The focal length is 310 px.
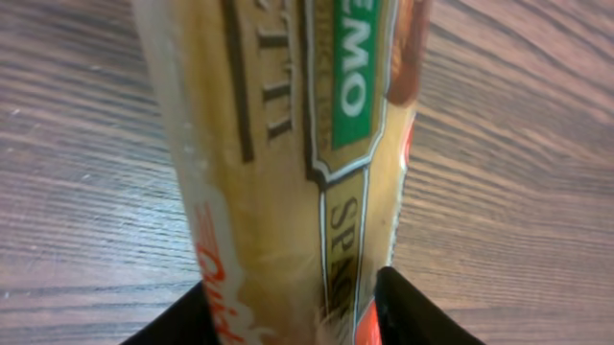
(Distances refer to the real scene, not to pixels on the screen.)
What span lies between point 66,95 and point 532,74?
163 mm

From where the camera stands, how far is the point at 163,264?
4.94 inches

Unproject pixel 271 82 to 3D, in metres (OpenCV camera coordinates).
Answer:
(-0.006, -0.017, 0.061)

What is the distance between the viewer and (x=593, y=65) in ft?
0.398

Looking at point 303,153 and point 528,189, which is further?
point 528,189

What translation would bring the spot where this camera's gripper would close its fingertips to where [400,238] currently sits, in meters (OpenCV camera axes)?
(0.044, -0.004, 0.047)

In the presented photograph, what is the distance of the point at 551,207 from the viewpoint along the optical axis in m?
0.150

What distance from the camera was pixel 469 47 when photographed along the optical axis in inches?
4.32

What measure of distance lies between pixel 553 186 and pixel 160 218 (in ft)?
0.568

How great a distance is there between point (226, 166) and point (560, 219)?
0.175 metres

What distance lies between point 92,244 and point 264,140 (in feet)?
0.320

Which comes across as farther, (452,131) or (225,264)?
(452,131)

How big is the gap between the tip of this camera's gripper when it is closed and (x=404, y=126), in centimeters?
6.8

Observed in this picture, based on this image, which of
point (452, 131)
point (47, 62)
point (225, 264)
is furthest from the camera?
point (452, 131)

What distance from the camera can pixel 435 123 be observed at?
12.0 centimetres

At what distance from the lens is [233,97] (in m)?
0.057

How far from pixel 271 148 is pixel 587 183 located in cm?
16.6

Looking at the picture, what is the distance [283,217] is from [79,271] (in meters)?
0.104

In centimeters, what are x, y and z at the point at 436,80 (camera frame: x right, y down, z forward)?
(4.8, -3.3, 11.3)

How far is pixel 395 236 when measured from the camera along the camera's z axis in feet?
0.460

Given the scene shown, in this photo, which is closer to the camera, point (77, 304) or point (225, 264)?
point (225, 264)

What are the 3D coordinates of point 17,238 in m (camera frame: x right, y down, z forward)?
(-0.102, 0.024, 0.110)

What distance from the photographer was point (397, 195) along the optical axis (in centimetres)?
13.1

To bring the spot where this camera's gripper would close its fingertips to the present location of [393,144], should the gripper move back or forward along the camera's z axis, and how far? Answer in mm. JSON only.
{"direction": "forward", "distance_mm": 23}

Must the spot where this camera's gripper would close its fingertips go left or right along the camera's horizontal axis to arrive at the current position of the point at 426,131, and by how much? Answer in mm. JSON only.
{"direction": "right", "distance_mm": 48}

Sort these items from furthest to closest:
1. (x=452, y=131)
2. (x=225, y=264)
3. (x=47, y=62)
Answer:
(x=452, y=131)
(x=47, y=62)
(x=225, y=264)

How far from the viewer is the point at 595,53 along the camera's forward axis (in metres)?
0.119
